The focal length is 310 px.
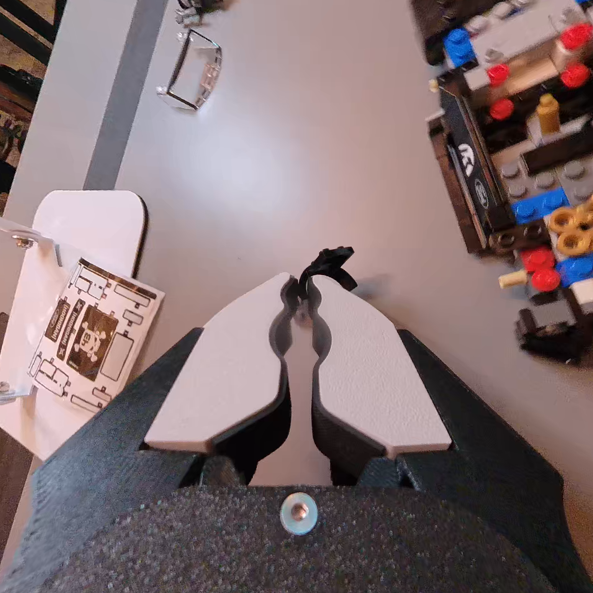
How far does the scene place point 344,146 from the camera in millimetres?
171

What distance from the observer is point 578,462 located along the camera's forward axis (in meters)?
0.107

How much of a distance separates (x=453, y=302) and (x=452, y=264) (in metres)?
0.017

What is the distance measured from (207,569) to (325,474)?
4.77 inches

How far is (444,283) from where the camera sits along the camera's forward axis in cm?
13.7

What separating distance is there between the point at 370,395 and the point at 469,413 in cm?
2.2

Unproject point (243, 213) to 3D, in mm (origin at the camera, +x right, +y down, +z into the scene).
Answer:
(-34, -53, 199)

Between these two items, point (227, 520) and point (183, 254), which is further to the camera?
point (183, 254)

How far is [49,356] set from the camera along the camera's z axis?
0.796 ft

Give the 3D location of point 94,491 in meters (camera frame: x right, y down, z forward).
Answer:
(-0.036, 0.035, 0.055)

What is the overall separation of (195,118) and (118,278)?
0.130 m

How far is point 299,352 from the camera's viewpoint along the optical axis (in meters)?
0.166

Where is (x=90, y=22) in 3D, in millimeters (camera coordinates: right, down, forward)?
(-211, -282, 329)

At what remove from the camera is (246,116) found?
8.22 inches

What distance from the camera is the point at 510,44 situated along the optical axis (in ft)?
0.372

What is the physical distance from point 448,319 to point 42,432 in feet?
1.051

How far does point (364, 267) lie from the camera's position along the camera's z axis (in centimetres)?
15.6

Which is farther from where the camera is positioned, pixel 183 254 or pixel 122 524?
pixel 183 254

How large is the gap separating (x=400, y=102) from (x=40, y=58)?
673 mm

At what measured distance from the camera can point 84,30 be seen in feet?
1.094
